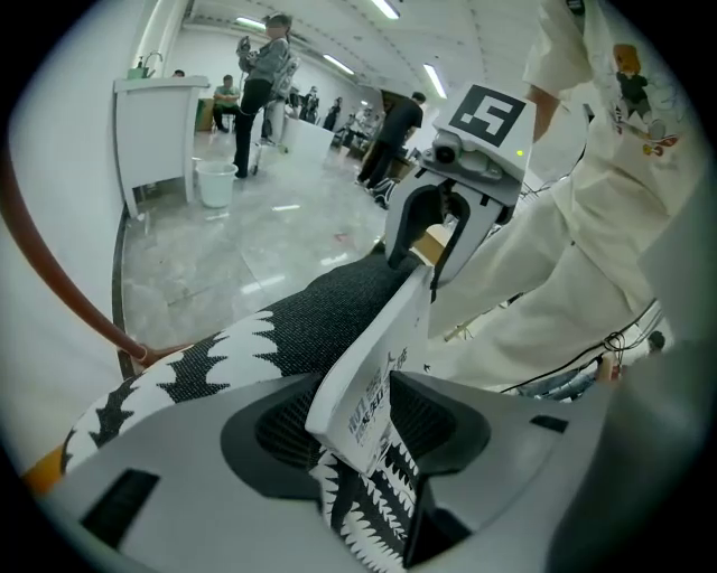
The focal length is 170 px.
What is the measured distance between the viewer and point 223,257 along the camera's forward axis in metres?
0.743

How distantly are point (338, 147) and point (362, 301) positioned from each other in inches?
242.66

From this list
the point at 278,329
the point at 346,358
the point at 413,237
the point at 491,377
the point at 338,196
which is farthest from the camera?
the point at 338,196

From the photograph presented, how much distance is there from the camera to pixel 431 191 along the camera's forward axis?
146 millimetres

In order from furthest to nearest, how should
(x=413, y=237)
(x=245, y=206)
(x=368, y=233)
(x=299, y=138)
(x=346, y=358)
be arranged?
(x=299, y=138)
(x=368, y=233)
(x=245, y=206)
(x=413, y=237)
(x=346, y=358)

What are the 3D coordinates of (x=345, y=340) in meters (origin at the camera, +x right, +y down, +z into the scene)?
(-0.009, 0.042, 0.133)

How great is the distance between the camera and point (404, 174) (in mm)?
2381

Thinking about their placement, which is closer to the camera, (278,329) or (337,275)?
(278,329)

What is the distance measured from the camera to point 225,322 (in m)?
0.578

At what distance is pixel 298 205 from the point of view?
1.390m

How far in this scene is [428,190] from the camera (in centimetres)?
14.4

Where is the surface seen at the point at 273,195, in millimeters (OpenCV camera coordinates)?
(-747, -846, 1333)

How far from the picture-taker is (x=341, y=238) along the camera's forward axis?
1.330 metres

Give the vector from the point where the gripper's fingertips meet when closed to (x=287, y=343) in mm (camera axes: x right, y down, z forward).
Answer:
(-57, -14, 3)

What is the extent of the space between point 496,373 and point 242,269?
1.101m

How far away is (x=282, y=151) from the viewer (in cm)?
229.9

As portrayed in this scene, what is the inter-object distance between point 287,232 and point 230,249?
405mm

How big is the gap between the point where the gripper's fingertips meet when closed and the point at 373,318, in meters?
0.054

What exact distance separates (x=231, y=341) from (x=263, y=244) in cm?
99.6

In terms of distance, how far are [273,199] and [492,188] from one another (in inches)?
62.45

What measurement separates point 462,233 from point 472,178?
54 millimetres

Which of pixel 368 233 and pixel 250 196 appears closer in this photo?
pixel 250 196

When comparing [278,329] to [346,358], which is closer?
[346,358]

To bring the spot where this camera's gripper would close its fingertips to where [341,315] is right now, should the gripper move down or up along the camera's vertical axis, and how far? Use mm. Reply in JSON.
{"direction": "up", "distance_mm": 30}

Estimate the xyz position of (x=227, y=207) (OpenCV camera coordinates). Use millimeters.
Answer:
(-921, -582, 976)

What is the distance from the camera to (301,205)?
141.6 centimetres

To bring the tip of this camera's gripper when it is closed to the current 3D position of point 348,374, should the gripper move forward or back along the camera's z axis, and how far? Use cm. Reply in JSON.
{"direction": "back", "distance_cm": 2.7}
